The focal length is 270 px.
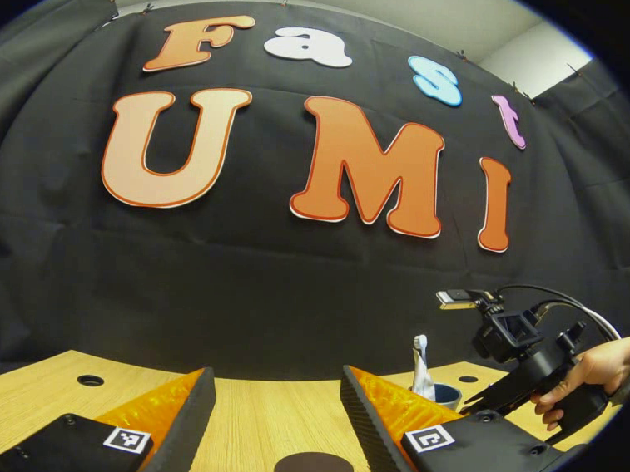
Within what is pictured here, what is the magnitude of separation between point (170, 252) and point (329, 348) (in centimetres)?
41.1

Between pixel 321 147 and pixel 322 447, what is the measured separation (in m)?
0.620

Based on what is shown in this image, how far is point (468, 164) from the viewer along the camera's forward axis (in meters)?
0.666

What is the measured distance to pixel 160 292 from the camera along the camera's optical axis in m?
0.447

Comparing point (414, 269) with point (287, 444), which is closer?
point (287, 444)

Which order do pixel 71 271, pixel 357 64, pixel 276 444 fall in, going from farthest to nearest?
pixel 357 64
pixel 71 271
pixel 276 444

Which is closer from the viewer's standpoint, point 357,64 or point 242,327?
point 242,327

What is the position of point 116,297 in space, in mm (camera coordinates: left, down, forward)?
(403, 136, 419)

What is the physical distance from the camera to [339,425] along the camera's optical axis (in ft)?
1.128

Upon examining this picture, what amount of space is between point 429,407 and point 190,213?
19.63 inches

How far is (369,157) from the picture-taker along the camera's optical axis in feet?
1.857

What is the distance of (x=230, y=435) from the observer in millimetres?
270

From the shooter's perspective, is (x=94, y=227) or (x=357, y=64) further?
(x=357, y=64)

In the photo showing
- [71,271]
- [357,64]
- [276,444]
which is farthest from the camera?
[357,64]

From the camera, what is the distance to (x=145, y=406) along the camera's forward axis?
0.234 ft

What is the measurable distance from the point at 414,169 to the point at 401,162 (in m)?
0.041

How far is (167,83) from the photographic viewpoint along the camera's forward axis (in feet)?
1.579

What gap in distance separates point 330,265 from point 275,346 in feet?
0.745

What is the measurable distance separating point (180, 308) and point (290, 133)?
47.0 cm

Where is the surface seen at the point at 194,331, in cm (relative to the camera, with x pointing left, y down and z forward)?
(23.9, 21.7, 46.3)

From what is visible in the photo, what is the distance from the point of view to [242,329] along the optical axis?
491 mm

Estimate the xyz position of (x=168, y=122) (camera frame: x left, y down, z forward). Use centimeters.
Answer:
(30.5, -29.4, 47.1)

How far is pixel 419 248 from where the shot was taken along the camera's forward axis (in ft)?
1.994
